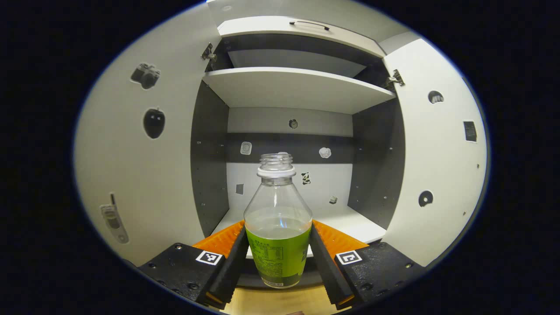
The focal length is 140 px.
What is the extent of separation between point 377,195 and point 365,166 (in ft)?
0.407

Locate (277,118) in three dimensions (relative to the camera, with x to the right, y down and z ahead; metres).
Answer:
(-0.006, -0.167, 0.474)

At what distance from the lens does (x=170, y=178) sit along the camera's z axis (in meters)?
0.149

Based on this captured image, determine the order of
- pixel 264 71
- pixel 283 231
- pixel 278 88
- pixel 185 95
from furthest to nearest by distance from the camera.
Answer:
pixel 278 88, pixel 264 71, pixel 185 95, pixel 283 231

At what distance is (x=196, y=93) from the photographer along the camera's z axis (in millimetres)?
195

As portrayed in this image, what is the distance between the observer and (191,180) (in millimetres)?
207

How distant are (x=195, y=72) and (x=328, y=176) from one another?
534mm

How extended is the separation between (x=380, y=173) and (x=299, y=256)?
14.62 inches

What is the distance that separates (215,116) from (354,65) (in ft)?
1.641

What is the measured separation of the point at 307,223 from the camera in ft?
0.365

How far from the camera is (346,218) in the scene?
15.76 inches

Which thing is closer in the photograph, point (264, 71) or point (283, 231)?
point (283, 231)

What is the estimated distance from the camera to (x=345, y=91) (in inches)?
11.63

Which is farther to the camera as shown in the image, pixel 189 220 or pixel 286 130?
pixel 286 130

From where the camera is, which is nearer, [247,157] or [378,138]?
[378,138]

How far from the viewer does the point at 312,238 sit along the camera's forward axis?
0.368 feet

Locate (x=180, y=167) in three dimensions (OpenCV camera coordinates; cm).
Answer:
(-15.1, 1.3, 17.5)

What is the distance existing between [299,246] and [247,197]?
0.401m

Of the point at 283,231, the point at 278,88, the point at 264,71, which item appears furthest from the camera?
the point at 278,88

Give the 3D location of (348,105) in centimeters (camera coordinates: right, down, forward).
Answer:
(23.3, -20.8, 39.4)

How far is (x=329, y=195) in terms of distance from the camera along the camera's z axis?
0.510 m

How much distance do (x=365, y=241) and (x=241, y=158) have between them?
1.573 feet

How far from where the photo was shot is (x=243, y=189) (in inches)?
18.53
